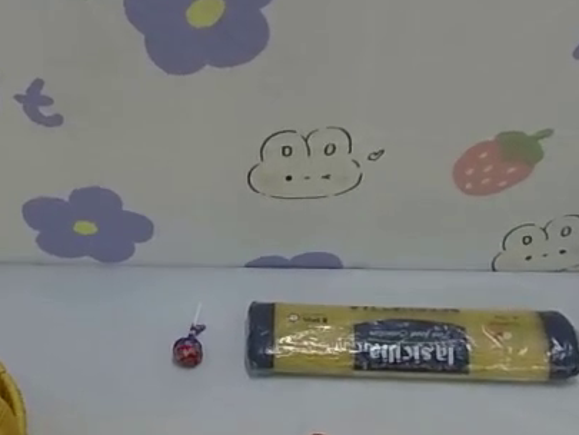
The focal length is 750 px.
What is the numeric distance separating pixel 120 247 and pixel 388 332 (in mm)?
267

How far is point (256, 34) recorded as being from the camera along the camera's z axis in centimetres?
52.5

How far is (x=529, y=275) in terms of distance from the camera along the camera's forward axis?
741 mm

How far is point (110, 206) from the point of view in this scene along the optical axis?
0.664 m

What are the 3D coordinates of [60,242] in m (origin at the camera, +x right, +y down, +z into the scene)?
(-0.223, 0.027, 0.706)

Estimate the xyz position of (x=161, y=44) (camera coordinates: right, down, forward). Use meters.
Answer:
(-0.091, -0.135, 0.525)

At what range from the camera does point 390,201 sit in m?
0.662

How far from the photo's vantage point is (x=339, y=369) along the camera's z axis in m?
0.629

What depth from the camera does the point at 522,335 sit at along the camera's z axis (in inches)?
25.23

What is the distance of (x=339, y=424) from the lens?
62.4 cm

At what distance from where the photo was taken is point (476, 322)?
0.651 meters

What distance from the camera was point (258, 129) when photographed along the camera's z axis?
59.8 centimetres

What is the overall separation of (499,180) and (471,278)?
0.126 meters

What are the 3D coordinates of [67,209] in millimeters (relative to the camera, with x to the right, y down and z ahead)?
(-205, -9, 670)
